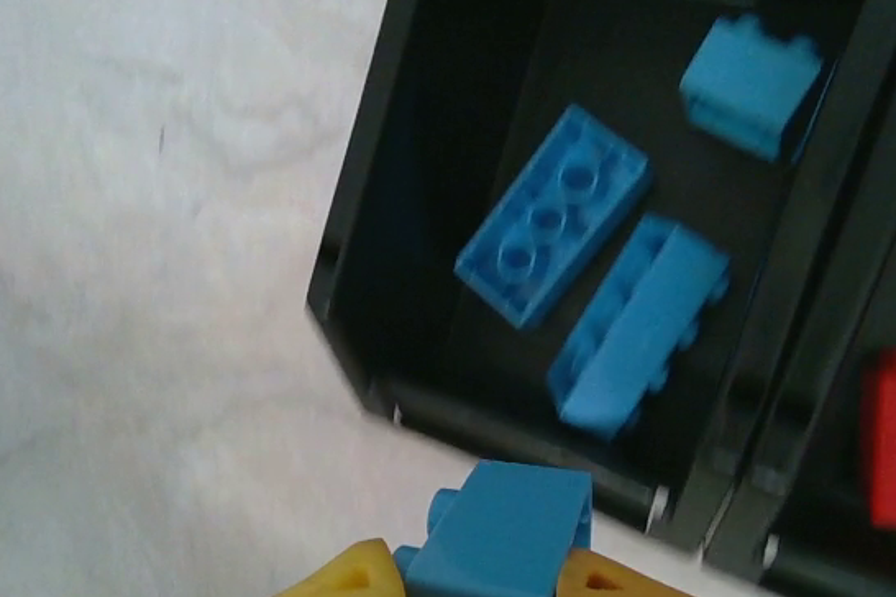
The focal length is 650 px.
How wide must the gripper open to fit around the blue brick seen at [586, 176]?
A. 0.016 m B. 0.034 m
B. 0.034 m
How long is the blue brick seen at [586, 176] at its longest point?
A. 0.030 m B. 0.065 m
B. 0.065 m
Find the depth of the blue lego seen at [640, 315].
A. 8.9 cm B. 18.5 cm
B. 18.5 cm
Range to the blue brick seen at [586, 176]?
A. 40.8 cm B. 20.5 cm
B. 20.5 cm
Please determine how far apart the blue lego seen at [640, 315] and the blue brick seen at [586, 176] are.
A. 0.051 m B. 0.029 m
A. 0.051 m
